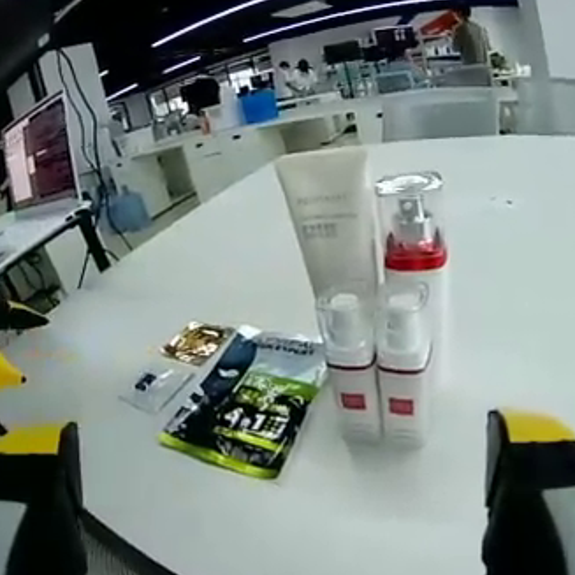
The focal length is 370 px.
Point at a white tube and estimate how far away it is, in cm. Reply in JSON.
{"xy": [326, 183], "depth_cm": 21.1}
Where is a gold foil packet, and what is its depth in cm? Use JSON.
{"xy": [201, 338], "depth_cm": 39.8}
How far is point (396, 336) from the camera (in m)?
0.178
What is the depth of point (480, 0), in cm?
387.4
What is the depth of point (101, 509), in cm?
21.0
